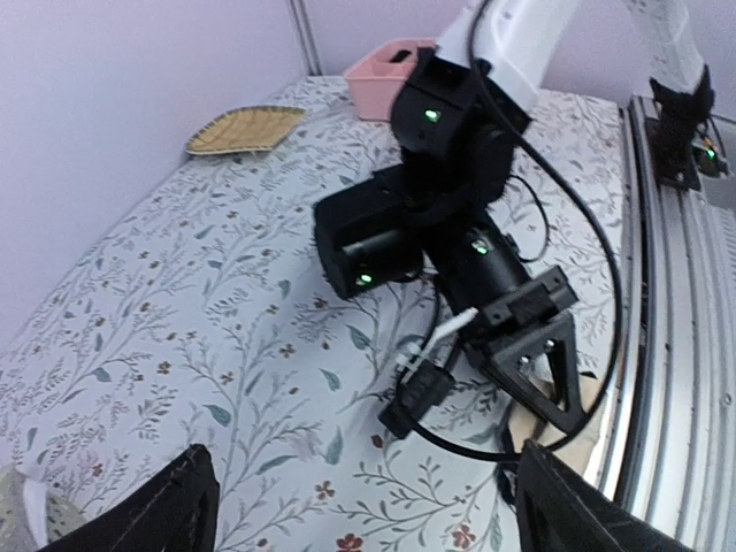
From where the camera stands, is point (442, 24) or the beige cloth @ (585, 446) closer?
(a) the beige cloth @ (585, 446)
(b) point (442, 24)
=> (a)
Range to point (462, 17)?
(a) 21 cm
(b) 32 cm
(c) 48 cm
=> (a)
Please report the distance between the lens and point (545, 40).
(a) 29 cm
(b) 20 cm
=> (b)
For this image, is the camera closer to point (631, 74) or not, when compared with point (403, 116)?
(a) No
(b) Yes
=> (a)
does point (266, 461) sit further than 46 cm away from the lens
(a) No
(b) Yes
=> (a)
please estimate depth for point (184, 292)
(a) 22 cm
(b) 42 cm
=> (b)
